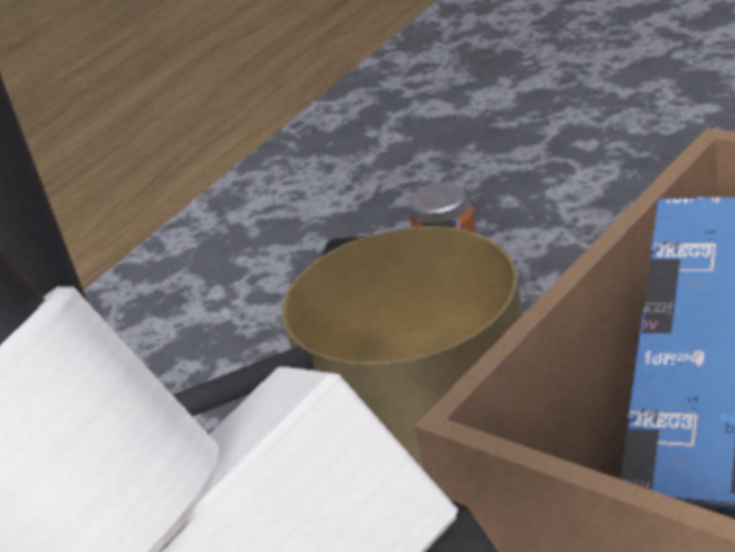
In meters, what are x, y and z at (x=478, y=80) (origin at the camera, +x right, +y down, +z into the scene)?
(0.145, -0.255, 1.626)

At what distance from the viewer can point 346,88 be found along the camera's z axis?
5.541ft

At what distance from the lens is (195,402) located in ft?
3.090

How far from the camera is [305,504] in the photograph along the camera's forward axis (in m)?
0.340

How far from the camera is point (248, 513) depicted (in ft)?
1.097

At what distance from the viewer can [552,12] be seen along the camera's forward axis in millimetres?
1765

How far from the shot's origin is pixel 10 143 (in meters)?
0.542

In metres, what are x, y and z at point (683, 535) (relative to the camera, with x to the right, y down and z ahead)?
(0.158, 0.130, 0.632)

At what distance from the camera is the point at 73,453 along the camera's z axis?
1.023 feet

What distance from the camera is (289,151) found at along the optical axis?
1563mm

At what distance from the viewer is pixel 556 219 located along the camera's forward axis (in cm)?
130.5
